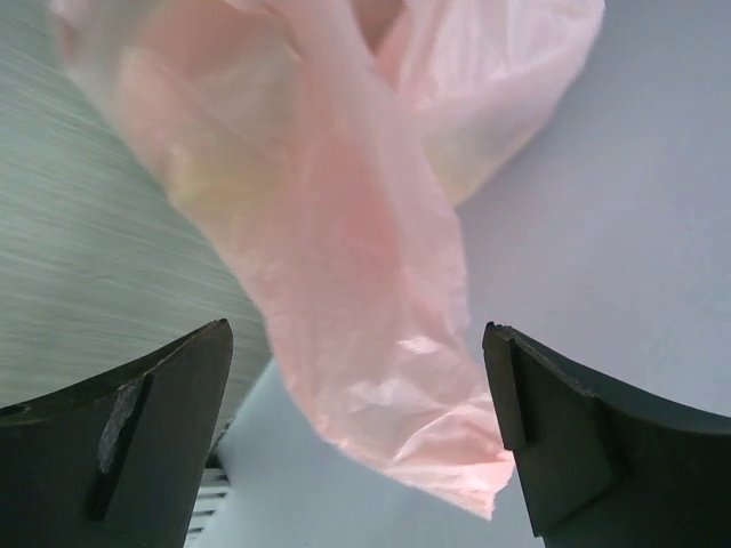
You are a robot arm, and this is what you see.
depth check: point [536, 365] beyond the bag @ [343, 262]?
no

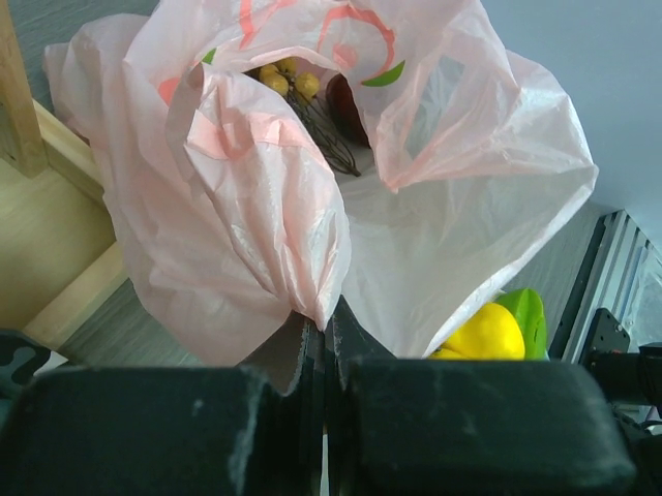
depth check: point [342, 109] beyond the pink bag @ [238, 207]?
yes

